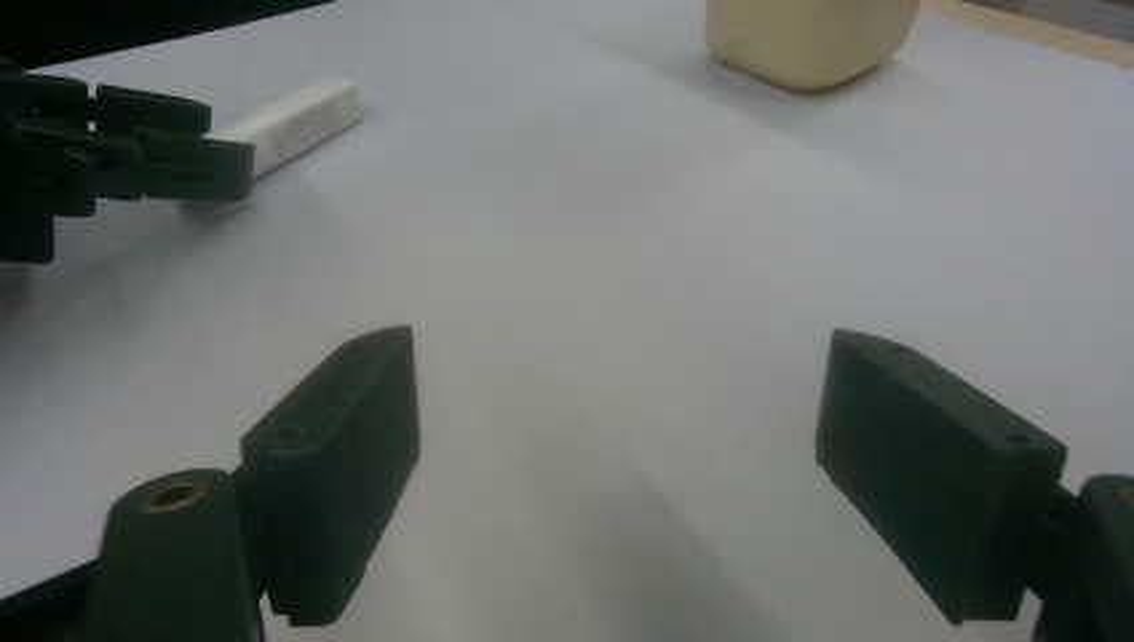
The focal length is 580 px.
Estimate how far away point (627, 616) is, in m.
0.129
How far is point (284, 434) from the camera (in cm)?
6.5
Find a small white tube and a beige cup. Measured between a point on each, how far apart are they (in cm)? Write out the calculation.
Small white tube: at (284, 127), depth ≈ 26.2 cm
Beige cup: at (806, 44), depth ≈ 26.3 cm
Offset across the image ≈ 23.9 cm
Depth offset = 26.3 − 26.2 = 0.1 cm
Distance = √(offset across the image² + depth offset²) = √(23.9² + 0.1²) = 23.9 cm
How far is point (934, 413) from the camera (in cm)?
7.2
